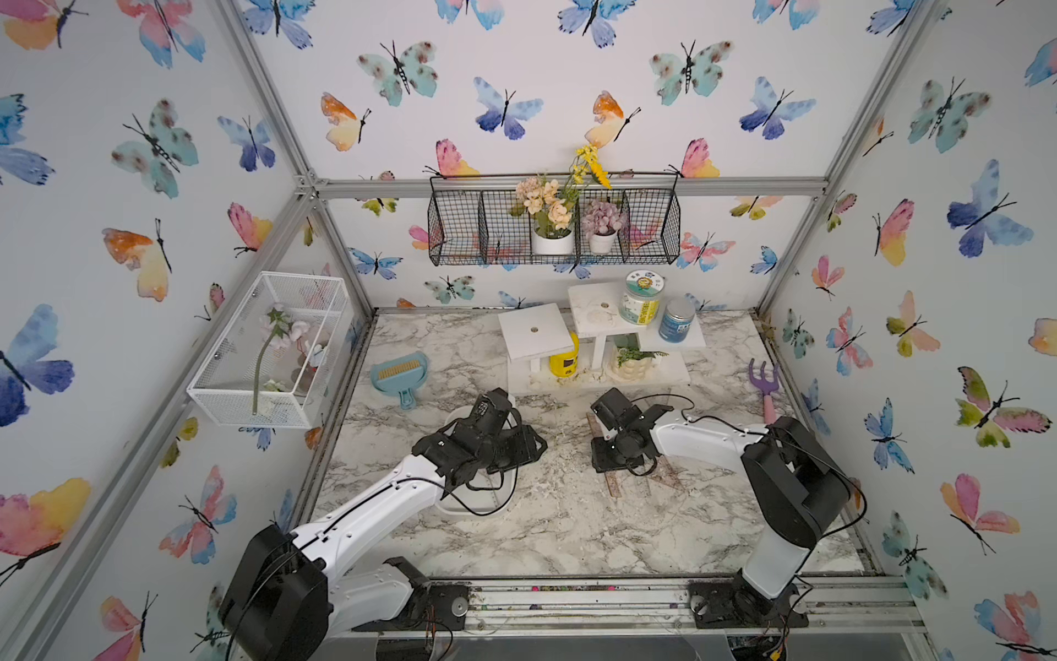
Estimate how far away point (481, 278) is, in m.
1.180
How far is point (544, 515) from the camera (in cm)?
86.5
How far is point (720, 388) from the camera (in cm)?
106.8
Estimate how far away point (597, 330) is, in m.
0.886
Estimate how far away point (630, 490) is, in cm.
89.7
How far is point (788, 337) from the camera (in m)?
1.161
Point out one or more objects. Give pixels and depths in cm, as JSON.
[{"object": "blue lidded jar", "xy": [678, 314], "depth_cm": 89.4}, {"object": "purple pink garden rake", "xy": [761, 381], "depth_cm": 108.1}, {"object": "yellow can", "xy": [564, 365], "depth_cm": 102.1}, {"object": "cream bubble plant pot", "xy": [632, 364], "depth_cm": 100.2}, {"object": "white pot beige flowers", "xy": [548, 238], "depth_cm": 92.3}, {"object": "sunflower seed jar", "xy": [640, 306], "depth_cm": 84.6}]
